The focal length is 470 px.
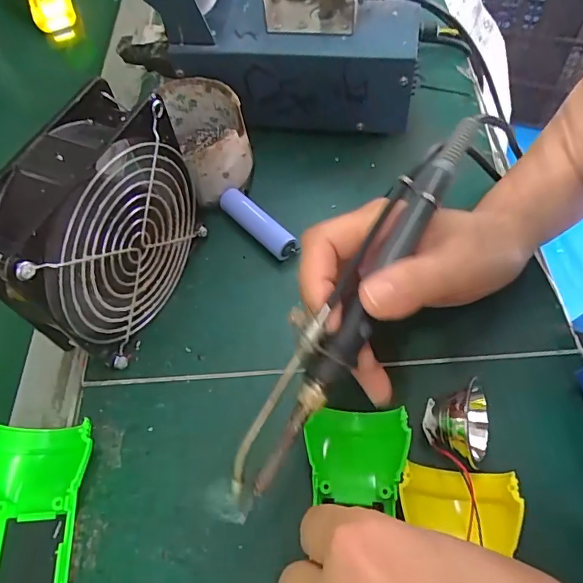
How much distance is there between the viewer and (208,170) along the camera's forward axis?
315 millimetres

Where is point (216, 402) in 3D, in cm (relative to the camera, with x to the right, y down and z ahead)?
(-4.4, 6.5, 27.6)

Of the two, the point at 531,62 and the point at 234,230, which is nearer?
the point at 234,230

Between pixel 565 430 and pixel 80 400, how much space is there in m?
0.278

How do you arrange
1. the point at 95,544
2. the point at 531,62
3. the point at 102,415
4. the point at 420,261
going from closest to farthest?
the point at 420,261 → the point at 95,544 → the point at 102,415 → the point at 531,62

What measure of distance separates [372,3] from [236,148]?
14.3 cm

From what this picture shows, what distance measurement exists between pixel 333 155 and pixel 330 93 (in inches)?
1.78

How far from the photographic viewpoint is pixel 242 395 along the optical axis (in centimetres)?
27.6

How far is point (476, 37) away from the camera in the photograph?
110.5 cm

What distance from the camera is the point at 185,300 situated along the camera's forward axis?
0.311 metres

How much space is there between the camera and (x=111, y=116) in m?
0.247

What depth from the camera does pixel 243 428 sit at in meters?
0.265

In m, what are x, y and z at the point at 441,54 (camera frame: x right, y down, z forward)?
(0.132, -0.208, 0.412)

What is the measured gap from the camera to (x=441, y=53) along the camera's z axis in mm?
411

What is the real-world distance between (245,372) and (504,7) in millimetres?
1374

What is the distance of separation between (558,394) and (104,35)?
670 mm

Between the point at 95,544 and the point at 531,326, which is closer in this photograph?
the point at 95,544

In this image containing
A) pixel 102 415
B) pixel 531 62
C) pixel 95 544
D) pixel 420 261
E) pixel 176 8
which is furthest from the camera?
pixel 531 62

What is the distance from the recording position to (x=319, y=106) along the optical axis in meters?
0.356

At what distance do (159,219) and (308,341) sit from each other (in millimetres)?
125

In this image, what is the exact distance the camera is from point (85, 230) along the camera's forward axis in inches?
8.61

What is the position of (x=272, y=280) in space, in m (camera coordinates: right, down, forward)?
(-0.013, -0.007, 0.317)

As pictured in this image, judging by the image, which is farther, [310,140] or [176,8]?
[310,140]
